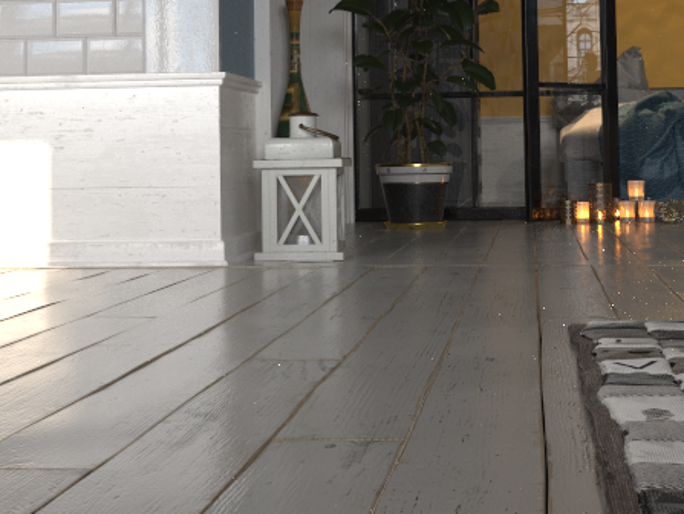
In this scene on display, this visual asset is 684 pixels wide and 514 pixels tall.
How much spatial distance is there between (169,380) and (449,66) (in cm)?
494

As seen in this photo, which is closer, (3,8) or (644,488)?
(644,488)

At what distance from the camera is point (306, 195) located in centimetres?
435

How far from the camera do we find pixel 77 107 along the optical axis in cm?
421

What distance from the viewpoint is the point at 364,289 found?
3380 millimetres

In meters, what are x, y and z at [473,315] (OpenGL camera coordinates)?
(0.27, -0.12, -2.76)

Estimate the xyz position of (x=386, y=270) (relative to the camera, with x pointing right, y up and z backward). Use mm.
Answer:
(128, -35, -3936)

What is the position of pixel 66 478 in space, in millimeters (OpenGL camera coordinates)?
(-283, -225, -1435)

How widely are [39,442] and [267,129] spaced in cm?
316

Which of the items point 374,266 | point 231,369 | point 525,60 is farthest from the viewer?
point 525,60

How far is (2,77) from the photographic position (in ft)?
13.9

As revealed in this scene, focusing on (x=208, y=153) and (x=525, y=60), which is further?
(x=525, y=60)

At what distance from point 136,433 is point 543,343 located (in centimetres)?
92

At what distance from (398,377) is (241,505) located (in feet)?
2.47

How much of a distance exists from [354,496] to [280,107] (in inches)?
219

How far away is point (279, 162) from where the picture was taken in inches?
170

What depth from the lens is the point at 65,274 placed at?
3981mm

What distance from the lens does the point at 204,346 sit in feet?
7.95

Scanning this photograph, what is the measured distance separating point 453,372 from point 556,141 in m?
4.53

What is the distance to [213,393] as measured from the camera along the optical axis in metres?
1.92

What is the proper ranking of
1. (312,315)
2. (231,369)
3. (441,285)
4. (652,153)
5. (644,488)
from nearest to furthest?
(644,488), (231,369), (312,315), (441,285), (652,153)

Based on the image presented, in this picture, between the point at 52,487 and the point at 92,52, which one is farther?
the point at 92,52

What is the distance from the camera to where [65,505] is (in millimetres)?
1323
